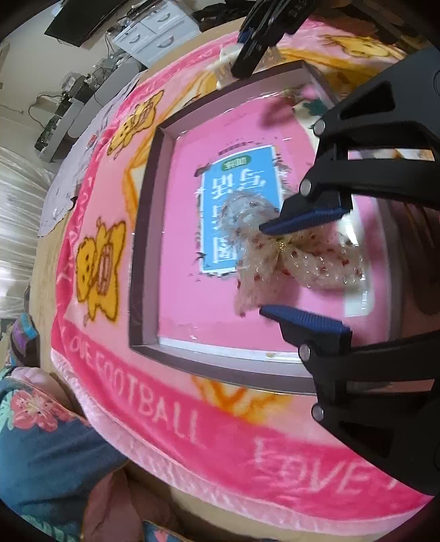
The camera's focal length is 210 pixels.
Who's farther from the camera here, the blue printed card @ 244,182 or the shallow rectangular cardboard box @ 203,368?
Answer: The blue printed card
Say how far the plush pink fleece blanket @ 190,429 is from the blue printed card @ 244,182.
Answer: 26.2 cm
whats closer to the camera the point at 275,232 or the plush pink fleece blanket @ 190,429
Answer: The point at 275,232
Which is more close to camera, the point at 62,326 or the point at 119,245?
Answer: The point at 119,245
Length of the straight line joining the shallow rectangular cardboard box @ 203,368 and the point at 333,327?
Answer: 11.1 cm
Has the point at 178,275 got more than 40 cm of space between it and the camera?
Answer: No
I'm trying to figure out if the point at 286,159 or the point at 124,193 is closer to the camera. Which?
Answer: The point at 286,159
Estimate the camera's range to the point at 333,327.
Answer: 6.7 cm
